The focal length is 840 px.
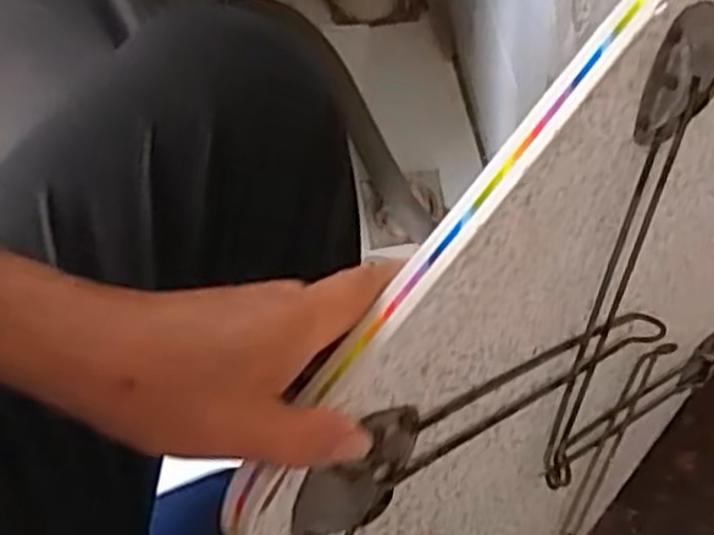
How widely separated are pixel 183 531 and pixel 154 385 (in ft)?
1.458

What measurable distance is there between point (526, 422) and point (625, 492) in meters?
0.400

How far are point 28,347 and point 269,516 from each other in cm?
11.8

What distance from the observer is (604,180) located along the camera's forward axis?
44.1 centimetres

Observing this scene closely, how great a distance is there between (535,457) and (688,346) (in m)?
0.231

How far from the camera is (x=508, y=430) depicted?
0.532 m

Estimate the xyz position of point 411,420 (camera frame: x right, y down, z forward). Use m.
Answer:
(0.029, 0.077, 0.416)

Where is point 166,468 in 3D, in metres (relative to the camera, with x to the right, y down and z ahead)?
(-0.155, 0.172, 0.741)

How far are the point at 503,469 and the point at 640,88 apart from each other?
27.9 cm

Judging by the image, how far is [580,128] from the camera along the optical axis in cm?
39.4

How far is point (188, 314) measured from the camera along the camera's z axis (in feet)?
1.125

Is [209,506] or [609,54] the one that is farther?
[209,506]

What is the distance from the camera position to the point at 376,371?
37.9 centimetres

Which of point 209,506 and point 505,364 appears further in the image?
point 209,506

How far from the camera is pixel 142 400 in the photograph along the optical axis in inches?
12.98

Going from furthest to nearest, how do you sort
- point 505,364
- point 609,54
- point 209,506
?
point 209,506
point 505,364
point 609,54

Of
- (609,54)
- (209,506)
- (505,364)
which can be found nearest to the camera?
(609,54)

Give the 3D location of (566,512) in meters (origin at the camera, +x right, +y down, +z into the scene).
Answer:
(0.196, 0.229, 0.747)

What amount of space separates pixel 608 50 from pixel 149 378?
9.80 inches

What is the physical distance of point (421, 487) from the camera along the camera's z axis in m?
0.476

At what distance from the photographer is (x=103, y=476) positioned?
566 millimetres

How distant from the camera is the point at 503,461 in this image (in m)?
0.558
